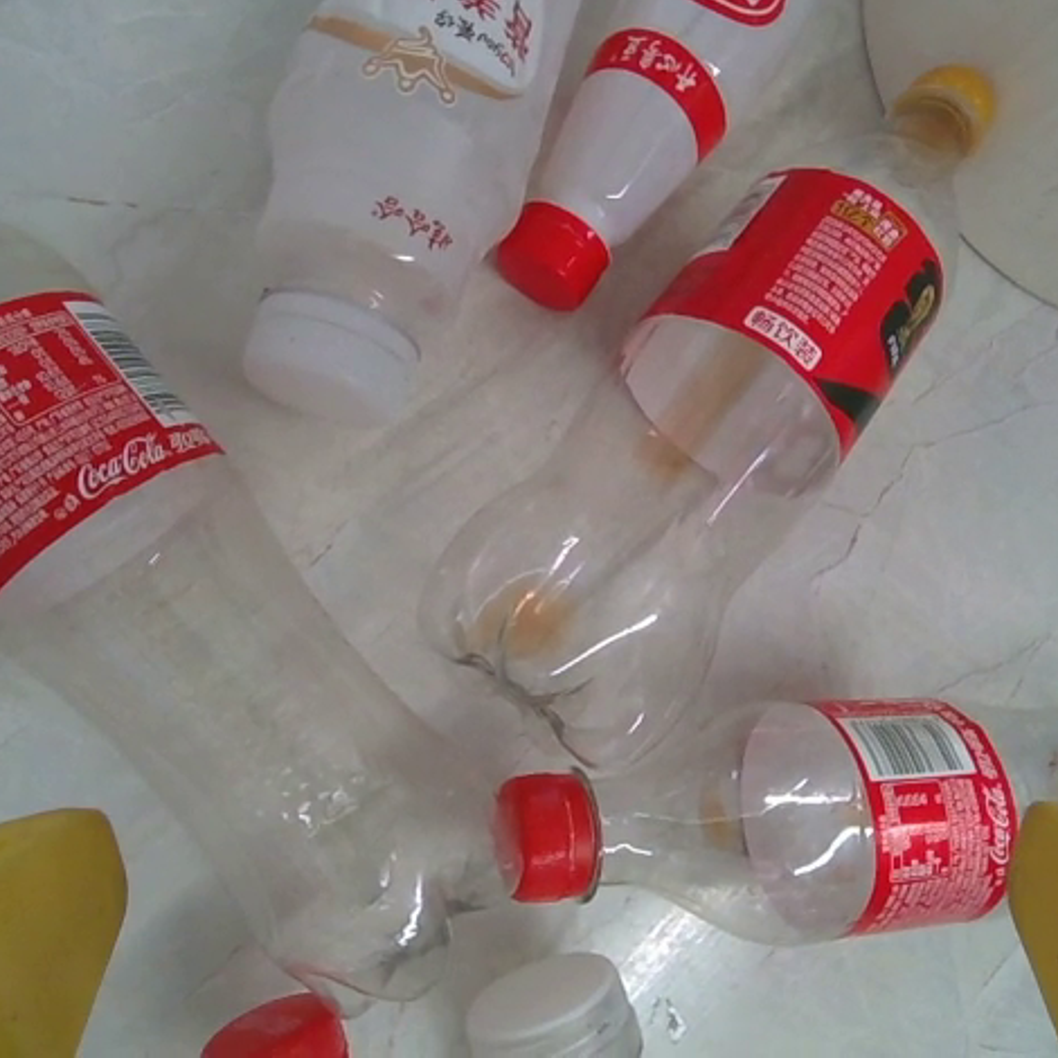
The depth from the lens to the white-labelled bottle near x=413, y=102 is 20 centimeters.
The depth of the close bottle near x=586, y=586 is 21 centimeters.
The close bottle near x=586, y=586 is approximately 6 centimeters in width.
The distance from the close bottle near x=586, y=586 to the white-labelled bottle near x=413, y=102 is 12 centimeters.
